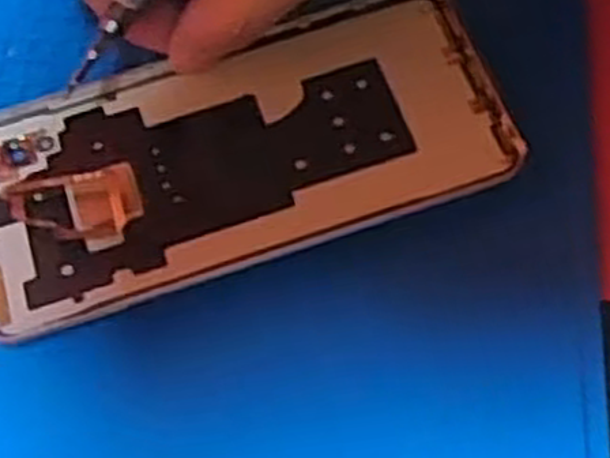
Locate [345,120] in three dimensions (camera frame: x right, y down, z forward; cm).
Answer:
(1.2, -3.2, 30.2)

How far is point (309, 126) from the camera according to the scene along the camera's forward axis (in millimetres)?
303

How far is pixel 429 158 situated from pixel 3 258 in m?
0.122

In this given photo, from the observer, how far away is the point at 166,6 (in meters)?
0.303

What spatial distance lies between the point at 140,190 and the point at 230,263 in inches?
1.48

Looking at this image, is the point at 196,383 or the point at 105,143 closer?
the point at 196,383

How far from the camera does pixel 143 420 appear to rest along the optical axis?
273 millimetres

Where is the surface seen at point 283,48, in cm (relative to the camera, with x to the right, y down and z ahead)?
(-0.6, -5.5, 31.7)

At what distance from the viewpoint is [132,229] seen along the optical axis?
0.946ft

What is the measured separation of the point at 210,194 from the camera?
0.964ft

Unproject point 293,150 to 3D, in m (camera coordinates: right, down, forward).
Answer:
(-0.003, -0.023, 0.299)

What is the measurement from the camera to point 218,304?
10.92 inches

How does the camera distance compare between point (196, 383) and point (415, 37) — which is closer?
point (196, 383)

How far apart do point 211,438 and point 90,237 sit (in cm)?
6.5

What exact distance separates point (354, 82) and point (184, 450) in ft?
0.385

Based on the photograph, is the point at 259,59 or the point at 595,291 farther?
the point at 259,59

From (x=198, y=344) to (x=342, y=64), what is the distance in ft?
0.317

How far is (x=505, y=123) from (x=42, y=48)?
0.143 m

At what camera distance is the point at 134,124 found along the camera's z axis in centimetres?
30.7

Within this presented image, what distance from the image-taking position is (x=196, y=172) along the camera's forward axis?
29.8 cm

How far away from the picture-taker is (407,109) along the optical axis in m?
0.301
